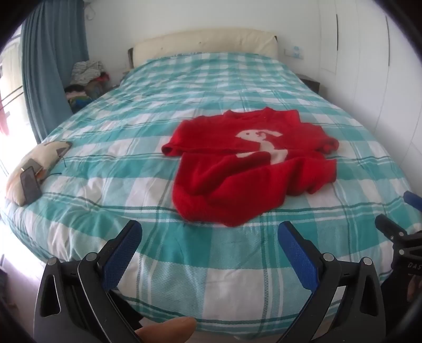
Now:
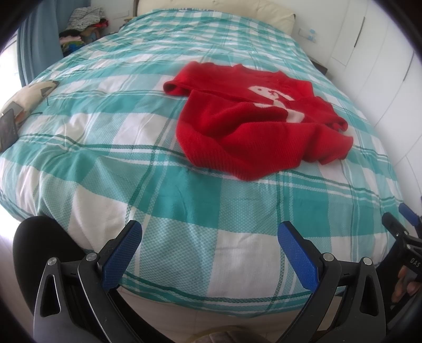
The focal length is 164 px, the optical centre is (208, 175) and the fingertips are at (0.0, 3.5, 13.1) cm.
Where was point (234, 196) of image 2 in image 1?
[222, 241]
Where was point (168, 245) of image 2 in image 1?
[170, 281]
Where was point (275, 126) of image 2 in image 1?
[256, 173]
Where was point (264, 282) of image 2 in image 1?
[250, 308]
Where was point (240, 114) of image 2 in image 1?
[224, 169]
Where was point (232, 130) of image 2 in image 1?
[218, 185]
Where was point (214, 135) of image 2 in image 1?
[202, 193]
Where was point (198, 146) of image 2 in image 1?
[188, 206]
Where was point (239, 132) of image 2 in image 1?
[223, 187]
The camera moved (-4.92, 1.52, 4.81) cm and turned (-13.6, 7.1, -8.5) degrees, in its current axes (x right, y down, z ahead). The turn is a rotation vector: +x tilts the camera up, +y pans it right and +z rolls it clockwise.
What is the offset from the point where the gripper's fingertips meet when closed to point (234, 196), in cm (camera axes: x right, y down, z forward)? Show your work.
Match in image 1: (222, 241)
Lens distortion: small
Without the rotation = (222, 241) rotated by (13.6, -7.1, 8.5) degrees = (195, 199)
Disparity in x = 195 - 234 = -39 px
Pixels from centre = 195 - 208 = -13 px
Depth = (focal length * move right - pixels from centre * move ahead) / disparity = (164 * (-4.92) - (-13) * 4.81) / (-39) = (-806.88 - (-62.53)) / (-39) = -744.35 / (-39) = 19.1 cm
Right of the camera = (x - centre x) * depth / focal length = (234 - 208) * 19.1 / 164 = 3.0 cm
Down from the camera = (y - centre y) * depth / focal length = (196 - 175) * 19.1 / 164 = 2.4 cm
From the fingertips = (right, down, depth) - fingertips = (3.0, 2.4, 19.1) - (0.0, 3.5, 13.1) = (3.0, -1.1, 6.0) cm
Between the fingers? no
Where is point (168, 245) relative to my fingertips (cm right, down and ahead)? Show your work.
Match in image 1: (170, 281)
Lens distortion: too large to triangulate
Depth ~ 14.3 cm
Right of the camera ~ -3.9 cm
Down from the camera ~ 6.7 cm
From the fingertips = (right, down, depth) - fingertips = (-3.9, 6.7, 14.3) - (0.0, 3.5, 13.1) = (-3.9, 3.2, 1.2) cm
Between the fingers? no
